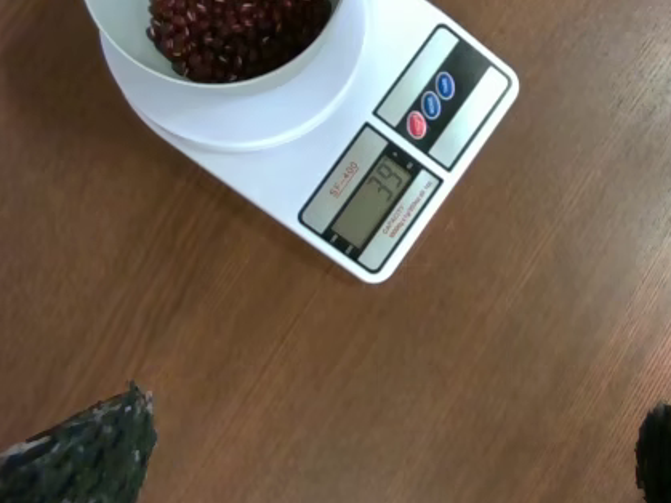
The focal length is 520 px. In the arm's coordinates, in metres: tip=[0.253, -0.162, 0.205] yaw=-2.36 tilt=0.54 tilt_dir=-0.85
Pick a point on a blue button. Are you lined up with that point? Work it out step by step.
Blue button: at (429, 101)
Where the gripper would land: (388, 330)
Offset right in the image: about 0.023 m
Offset up in the image: about 0.134 m
Image right, in the arm's axes = (cos(yaw), sin(yaw)) = (cos(-2.36), sin(-2.36)) = (-0.710, -0.704)
Image up, in the arm's axes = (-sin(yaw), cos(yaw)) = (0.704, -0.710)
Move = offset right * image right + offset up * image up = 0.023 * (-0.710, -0.704) + 0.134 * (0.704, -0.710) = (0.078, -0.111) m
New position = tip + move = (0.253, -0.162) + (0.078, -0.111) = (0.331, -0.273) m
Length of the move = sqrt(0.078^2 + (-0.111)^2) = 0.136 m
Lined up (within 0.02 m)? 0.136 >= 0.02, so no
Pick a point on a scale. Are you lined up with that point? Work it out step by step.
Scale: at (345, 148)
Where the gripper would land: (388, 330)
Offset right in the image: about -0.026 m
Offset up in the image: about 0.105 m
Image right, in the arm's axes = (cos(yaw), sin(yaw)) = (cos(-2.36), sin(-2.36)) = (-0.710, -0.704)
Image up, in the arm's axes = (-sin(yaw), cos(yaw)) = (0.704, -0.710)
Move = offset right * image right + offset up * image up = -0.026 * (-0.710, -0.704) + 0.105 * (0.704, -0.710) = (0.092, -0.056) m
New position = tip + move = (0.253, -0.162) + (0.092, -0.056) = (0.345, -0.218) m
Length of the move = sqrt(0.092^2 + (-0.056)^2) = 0.108 m
Lined up (within 0.02 m)? 0.108 >= 0.02, so no
